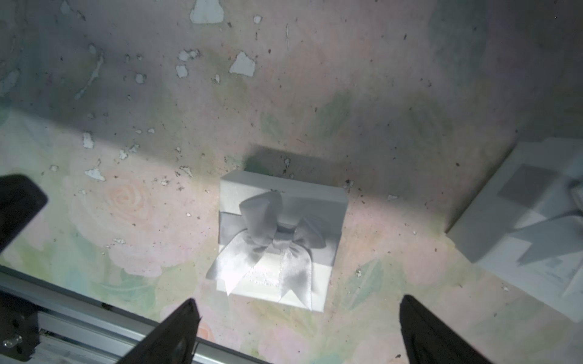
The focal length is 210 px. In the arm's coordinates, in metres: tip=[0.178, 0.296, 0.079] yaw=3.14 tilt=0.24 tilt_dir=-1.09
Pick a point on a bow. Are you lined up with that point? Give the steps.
Bow: at (294, 240)
Spot straight below the gripper: (300, 269)
Offset right in the image ≈ -0.003 m
Offset up in the image ≈ 0.017 m
Image right, in the arm's axes = (cos(yaw), sin(yaw)) = (cos(3.14), sin(3.14)) = (-1.000, 0.002)
Image up, in the arm's axes = (-sin(yaw), cos(yaw)) = (-0.002, -1.000)
Move = offset right × image right + offset up × image up = -0.003 × (-1.000, 0.002) + 0.017 × (-0.002, -1.000) = (0.003, -0.017) m
New position = tip + move = (0.178, 0.296) + (0.003, -0.017) = (0.181, 0.279) m
Distance to move = √(0.003² + (-0.017)²) = 0.017 m
Lined up (within 0.02 m)? 0.017 < 0.02, so yes
